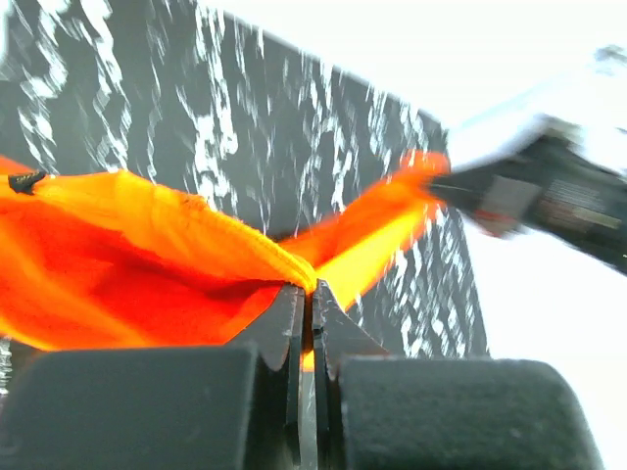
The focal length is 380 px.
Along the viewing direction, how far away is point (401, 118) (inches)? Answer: Point (401, 118) appears at a camera distance of 30.8 inches.
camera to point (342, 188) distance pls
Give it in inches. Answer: Point (342, 188) appears at a camera distance of 23.8 inches.
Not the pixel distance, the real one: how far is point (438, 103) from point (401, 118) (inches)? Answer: distance from point (438, 103) to point (401, 118) is roughly 4.5 inches
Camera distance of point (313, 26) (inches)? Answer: Measured from the camera, point (313, 26) is 22.7 inches away.
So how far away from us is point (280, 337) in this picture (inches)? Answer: Seen from the camera, point (280, 337) lies at a depth of 3.4 inches.
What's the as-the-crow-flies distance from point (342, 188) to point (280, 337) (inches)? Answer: In the real scene, point (342, 188) and point (280, 337) are separated by 20.9 inches, point to point.
